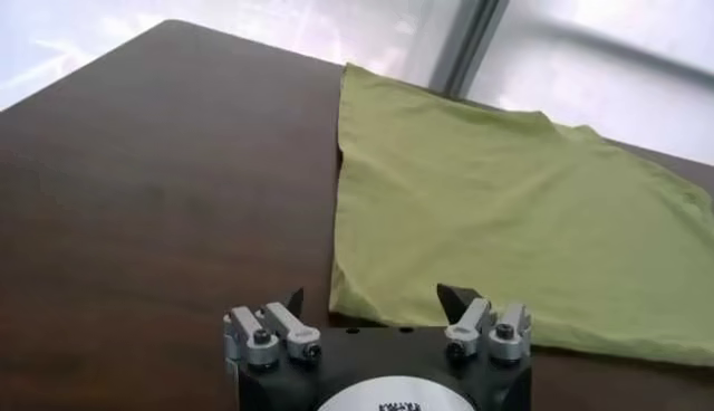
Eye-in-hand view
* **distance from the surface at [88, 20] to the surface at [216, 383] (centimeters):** 78.4
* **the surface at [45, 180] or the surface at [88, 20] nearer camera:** surface at [45, 180]
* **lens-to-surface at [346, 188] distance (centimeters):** 35.3
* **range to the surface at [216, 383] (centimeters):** 19.5
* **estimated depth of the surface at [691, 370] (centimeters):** 29.0
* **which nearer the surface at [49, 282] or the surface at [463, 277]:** surface at [49, 282]
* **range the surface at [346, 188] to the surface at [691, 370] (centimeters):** 32.0
